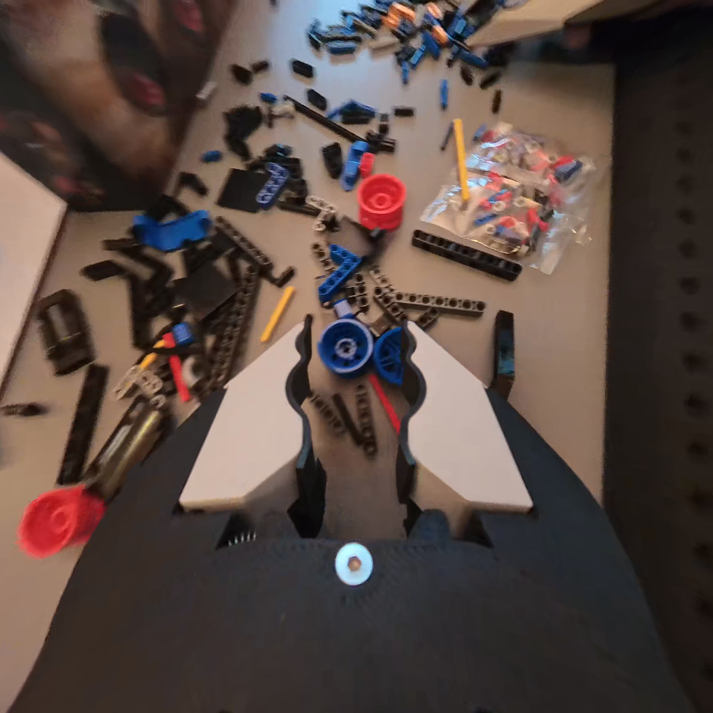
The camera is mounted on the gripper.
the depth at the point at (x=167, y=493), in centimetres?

Approximately 6.4 centimetres.

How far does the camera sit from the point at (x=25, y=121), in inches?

It's about 6.3 inches away.

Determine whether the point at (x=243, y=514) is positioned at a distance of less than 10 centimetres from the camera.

Yes.

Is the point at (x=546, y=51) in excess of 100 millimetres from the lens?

Yes.

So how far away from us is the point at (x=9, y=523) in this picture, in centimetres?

Depth: 17.3 centimetres.

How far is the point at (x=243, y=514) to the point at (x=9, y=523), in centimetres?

~21.9 centimetres

